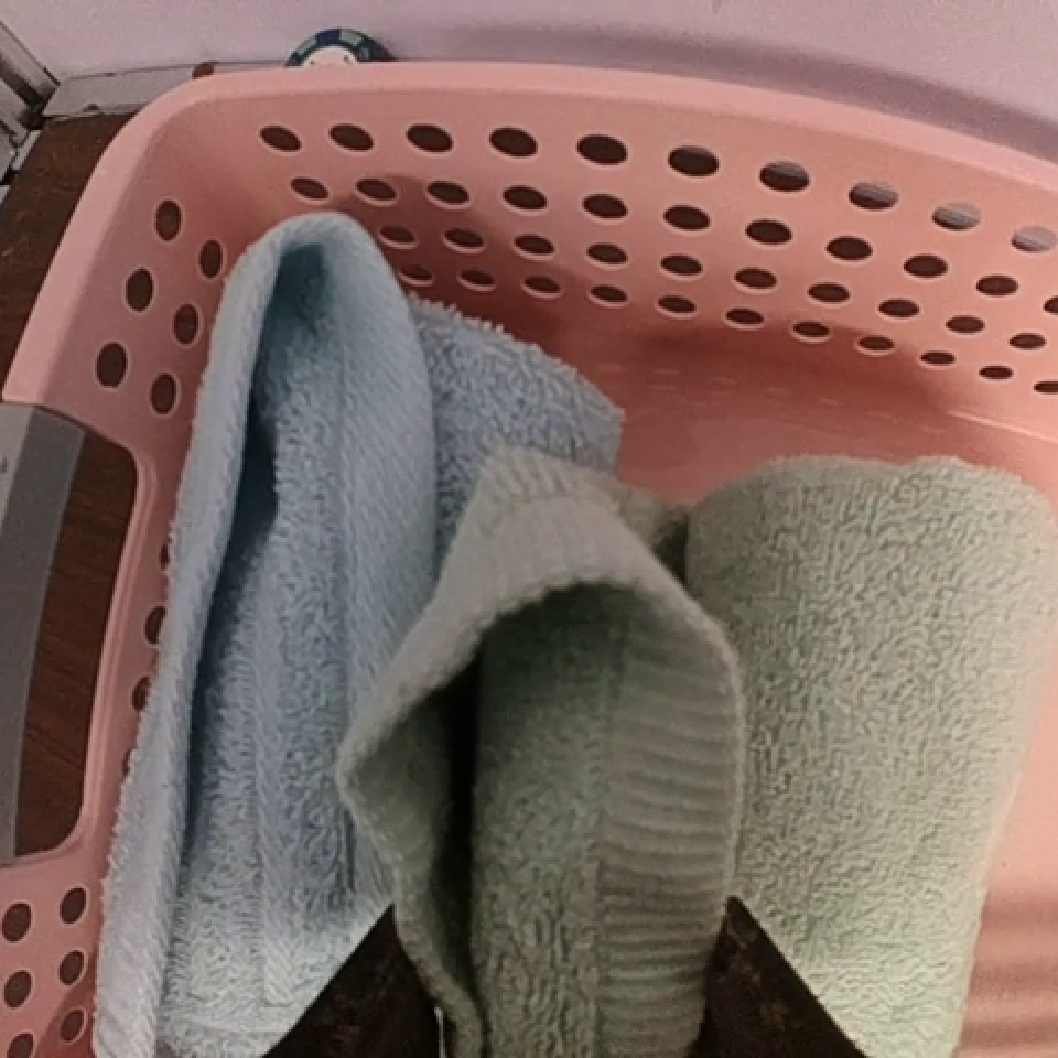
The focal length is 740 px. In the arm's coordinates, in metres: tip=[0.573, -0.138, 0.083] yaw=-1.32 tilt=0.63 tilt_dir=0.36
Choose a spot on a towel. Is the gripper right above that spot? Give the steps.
Towel: at (353, 408)
Where the gripper would land: (564, 935)
Error right in the image ≈ -0.033 m
Error up in the image ≈ 0.077 m
Image right, in the arm's axes = (cos(yaw), sin(yaw)) = (cos(-1.32), sin(-1.32)) = (0.248, -0.969)
Image up, in the arm's axes = (-sin(yaw), cos(yaw)) = (0.969, 0.248)
Move = error right × image right + error up × image up = -0.033 × (0.248, -0.969) + 0.077 × (0.969, 0.248) = (0.066, 0.051) m
Target = tip + move = (0.573, -0.138) + (0.066, 0.051) = (0.639, -0.087) m
Length of the move = √(0.066² + 0.051²) = 0.083 m
Lined up (within 0.02 m)? 0.083 ≥ 0.02, so no
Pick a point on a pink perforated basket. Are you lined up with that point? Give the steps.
Pink perforated basket: at (785, 274)
Where the gripper would land: (564, 935)
Error right in the image ≈ 0.041 m
Error up in the image ≈ 0.112 m
Image right, in the arm's axes = (cos(yaw), sin(yaw)) = (cos(-1.32), sin(-1.32)) = (0.248, -0.969)
Image up, in the arm's axes = (-sin(yaw), cos(yaw)) = (0.969, 0.248)
Move = error right × image right + error up × image up = 0.041 × (0.248, -0.969) + 0.112 × (0.969, 0.248) = (0.119, -0.012) m
Target = tip + move = (0.573, -0.138) + (0.119, -0.012) = (0.692, -0.150) m
Length of the move = √(0.119² + (-0.012)²) = 0.120 m
Lined up (within 0.02 m)? 0.120 ≥ 0.02, so no
